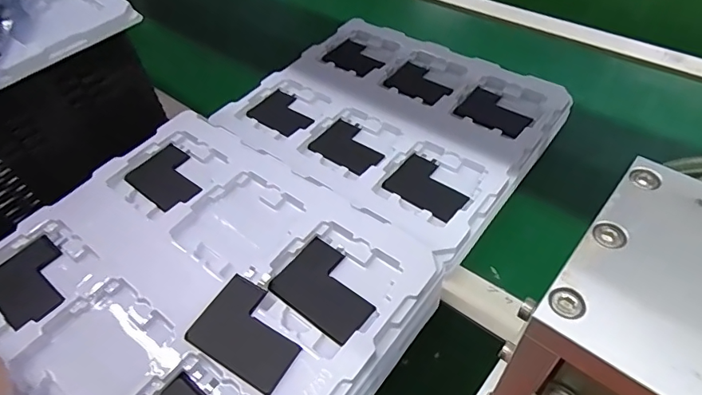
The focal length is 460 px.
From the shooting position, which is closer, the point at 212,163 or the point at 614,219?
the point at 614,219

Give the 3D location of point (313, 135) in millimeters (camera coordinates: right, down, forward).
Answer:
(-41, -69, 509)

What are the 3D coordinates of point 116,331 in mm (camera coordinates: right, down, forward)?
(-192, 110, 378)

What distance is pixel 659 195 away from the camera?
0.154 m

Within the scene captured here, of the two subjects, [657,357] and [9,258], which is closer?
[657,357]

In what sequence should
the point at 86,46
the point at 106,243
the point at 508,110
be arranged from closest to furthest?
1. the point at 106,243
2. the point at 86,46
3. the point at 508,110

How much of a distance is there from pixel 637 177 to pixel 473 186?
0.941 feet

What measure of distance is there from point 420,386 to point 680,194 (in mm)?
260

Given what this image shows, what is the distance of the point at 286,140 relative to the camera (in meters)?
0.498

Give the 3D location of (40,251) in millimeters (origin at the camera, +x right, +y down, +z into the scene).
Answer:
(-264, 46, 390)

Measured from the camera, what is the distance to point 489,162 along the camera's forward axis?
0.464m

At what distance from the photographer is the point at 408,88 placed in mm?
562

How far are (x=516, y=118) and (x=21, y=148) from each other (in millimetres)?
502

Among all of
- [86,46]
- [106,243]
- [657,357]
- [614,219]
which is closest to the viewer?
[657,357]

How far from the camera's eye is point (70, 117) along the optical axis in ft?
1.488

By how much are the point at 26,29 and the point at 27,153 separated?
0.395ft

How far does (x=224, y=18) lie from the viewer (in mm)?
837

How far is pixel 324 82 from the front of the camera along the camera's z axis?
576 millimetres

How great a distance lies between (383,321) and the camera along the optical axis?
32.2 cm

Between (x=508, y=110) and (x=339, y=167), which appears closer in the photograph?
(x=339, y=167)

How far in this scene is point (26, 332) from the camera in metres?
0.333

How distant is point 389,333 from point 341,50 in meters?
0.424

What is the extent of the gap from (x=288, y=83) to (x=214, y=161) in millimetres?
179
